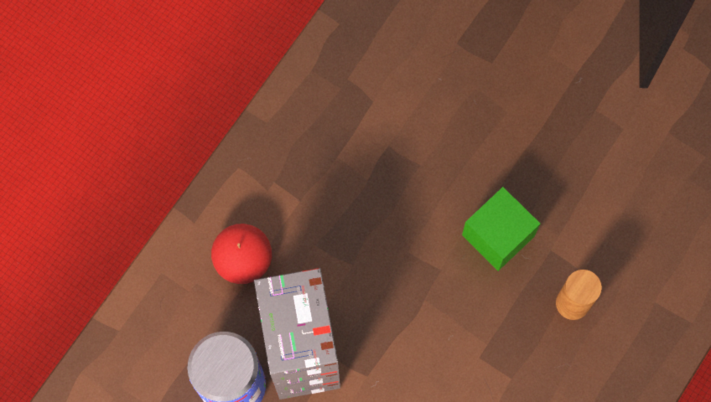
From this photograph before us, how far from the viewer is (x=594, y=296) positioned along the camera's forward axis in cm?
143.7

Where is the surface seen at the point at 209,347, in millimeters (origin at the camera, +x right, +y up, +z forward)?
(-136, -136, 1379)

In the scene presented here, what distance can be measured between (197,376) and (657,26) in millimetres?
531

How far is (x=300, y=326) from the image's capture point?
134.3cm

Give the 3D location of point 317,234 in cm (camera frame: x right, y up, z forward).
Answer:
(-4.0, -3.4, 153.4)

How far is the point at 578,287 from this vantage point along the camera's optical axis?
1.439 metres

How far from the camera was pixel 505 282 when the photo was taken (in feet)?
4.984

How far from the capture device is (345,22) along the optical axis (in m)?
1.598

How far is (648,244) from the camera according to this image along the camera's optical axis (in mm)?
1529

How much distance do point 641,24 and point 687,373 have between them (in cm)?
35.4

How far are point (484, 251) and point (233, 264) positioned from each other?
0.839 ft

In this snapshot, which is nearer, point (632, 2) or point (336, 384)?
point (336, 384)

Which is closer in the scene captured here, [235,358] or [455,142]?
[235,358]

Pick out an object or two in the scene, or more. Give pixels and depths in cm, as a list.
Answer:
- cube [500,229]: 148.0 cm
- can [226,369]: 137.3 cm

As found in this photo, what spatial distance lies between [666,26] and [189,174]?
1355 mm

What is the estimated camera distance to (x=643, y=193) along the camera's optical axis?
5.067 ft

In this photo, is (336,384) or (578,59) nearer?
(336,384)

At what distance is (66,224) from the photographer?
2513 mm
